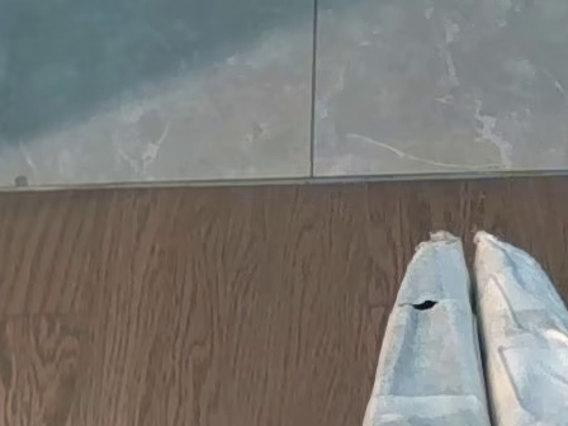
Question: Estimate how far from the lens point [209, 313] is. [cm]
Answer: 75.8

Question: How far away does point [189, 228] sit from the point where this was shot? [cm]
Answer: 80.1

Question: distance camera point [415, 156]
[cm]
Answer: 80.5

Question: point [507, 20] further than 100 cm from cam
Answer: no

Question: Next, the distance between point [24, 241] and point [209, 313]. [cm]
Answer: 19.5

